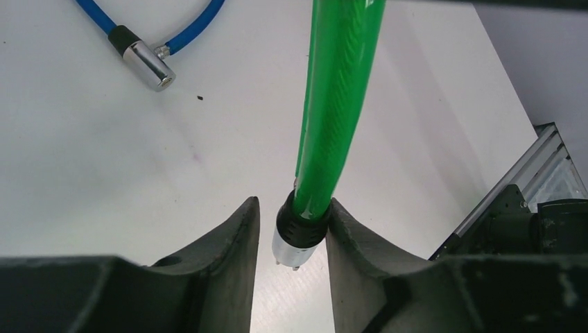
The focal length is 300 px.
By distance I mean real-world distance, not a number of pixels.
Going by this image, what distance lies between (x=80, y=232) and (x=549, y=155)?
29.03 inches

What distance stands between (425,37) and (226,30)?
319mm

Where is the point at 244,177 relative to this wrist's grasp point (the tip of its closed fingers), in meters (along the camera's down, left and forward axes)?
(-0.007, 0.051, 0.156)

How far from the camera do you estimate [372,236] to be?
94 millimetres

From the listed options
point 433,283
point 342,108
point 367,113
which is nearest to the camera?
point 433,283

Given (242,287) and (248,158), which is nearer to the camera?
(242,287)

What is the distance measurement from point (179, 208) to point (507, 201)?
0.491 meters

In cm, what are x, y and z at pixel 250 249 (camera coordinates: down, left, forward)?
(3.1, 1.7, 11.2)

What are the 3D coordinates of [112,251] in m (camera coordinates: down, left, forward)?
(0.070, 0.153, 0.247)

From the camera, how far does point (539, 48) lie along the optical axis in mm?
540

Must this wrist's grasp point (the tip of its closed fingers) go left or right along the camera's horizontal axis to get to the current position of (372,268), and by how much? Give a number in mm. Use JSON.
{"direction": "right", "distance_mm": 18}

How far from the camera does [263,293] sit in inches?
11.58

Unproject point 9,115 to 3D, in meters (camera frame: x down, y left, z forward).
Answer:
(-0.041, 0.226, 0.233)

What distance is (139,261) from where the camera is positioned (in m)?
0.254

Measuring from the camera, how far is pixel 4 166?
0.745 feet

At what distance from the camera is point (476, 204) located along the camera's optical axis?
1.486 feet

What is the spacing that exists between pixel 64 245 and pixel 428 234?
15.79 inches

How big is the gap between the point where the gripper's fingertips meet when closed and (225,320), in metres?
0.080

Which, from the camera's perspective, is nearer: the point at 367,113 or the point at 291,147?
the point at 291,147

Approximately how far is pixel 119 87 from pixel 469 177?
47.6 cm

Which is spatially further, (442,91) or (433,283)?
(442,91)

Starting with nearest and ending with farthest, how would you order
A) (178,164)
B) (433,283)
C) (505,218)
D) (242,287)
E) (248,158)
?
1. (433,283)
2. (242,287)
3. (178,164)
4. (248,158)
5. (505,218)

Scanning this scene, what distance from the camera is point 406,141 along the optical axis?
1.347 ft

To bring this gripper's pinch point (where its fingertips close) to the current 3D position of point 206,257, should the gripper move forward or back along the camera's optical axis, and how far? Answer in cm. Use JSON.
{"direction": "back", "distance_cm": 7.3}

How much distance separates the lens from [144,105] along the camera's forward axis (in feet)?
0.906

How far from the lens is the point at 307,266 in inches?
12.56

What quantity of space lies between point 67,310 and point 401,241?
38.9 centimetres
